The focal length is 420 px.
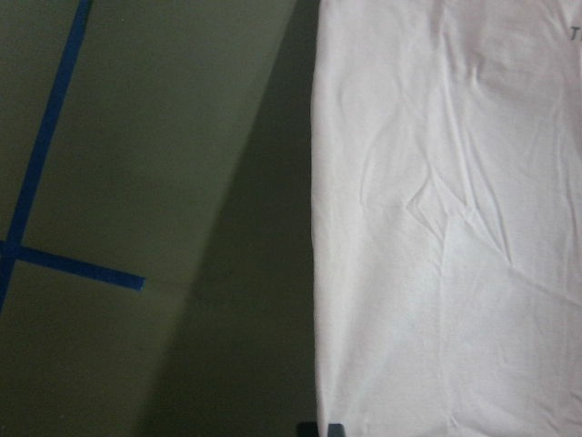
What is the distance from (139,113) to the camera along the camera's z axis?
295mm

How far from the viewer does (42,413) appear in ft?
0.943

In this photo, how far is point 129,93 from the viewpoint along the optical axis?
0.294m

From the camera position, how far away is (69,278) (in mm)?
289

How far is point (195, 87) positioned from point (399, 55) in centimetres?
14.4

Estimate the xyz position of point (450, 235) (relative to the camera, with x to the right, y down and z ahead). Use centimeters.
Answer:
(10.4, 0.9, 27.6)

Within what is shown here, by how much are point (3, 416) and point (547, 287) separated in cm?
38.0

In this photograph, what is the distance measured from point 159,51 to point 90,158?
8.9 centimetres

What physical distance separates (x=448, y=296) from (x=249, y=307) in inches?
5.26

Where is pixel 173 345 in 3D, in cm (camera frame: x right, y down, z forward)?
(-8.2, 8.7, 29.5)

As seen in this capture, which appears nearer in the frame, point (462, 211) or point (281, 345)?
point (462, 211)

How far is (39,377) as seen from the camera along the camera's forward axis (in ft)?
0.943

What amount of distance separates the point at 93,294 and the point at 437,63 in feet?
0.935

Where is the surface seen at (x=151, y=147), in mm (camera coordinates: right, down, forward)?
(-98, -51, 295)

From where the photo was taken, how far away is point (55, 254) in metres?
0.288

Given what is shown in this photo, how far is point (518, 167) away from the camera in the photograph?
29.0 centimetres

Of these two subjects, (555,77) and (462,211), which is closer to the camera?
(462,211)

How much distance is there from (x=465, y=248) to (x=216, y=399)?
7.80 inches

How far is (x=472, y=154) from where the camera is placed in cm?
28.5

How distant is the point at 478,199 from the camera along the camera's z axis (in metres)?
0.281
